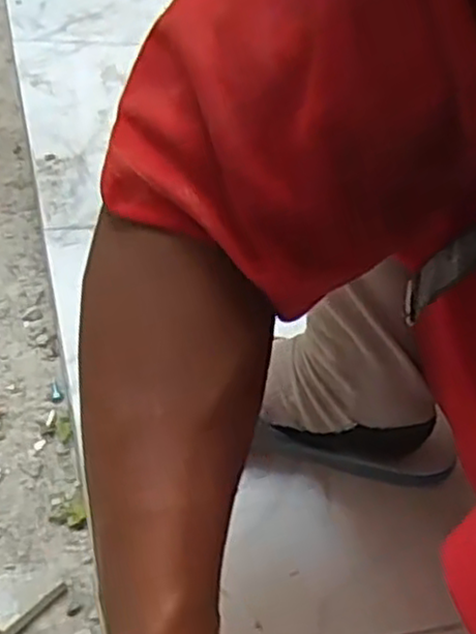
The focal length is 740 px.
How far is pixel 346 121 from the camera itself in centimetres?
22.3

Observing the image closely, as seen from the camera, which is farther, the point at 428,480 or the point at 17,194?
the point at 17,194

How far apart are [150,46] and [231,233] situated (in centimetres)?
7.5

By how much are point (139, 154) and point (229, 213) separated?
3.8cm

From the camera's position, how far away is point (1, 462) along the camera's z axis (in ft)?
1.65

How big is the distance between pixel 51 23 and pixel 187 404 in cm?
84.2

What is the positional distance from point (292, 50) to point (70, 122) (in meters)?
0.62

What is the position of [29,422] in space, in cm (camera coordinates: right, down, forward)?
(-15.4, 7.8, 53.5)

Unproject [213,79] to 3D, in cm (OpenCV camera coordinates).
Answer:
(-0.8, -7.5, 23.2)

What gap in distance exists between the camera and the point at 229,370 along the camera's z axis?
0.871 ft

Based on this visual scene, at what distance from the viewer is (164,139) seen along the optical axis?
0.808ft

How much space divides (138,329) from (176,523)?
67 mm

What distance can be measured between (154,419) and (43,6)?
89.0 cm

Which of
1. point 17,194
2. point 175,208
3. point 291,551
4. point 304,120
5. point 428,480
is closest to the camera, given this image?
point 304,120

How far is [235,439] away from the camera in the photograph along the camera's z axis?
276 mm

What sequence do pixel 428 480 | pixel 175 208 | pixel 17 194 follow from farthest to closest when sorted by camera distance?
pixel 17 194 > pixel 428 480 > pixel 175 208

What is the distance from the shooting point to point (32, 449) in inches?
20.38

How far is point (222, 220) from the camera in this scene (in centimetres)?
24.5

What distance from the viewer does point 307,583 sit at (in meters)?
0.47

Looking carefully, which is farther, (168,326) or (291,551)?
(291,551)

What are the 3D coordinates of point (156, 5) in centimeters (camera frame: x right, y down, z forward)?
(-11.9, -45.6, 107.2)

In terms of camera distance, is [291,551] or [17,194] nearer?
[291,551]

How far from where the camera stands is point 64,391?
0.55 m
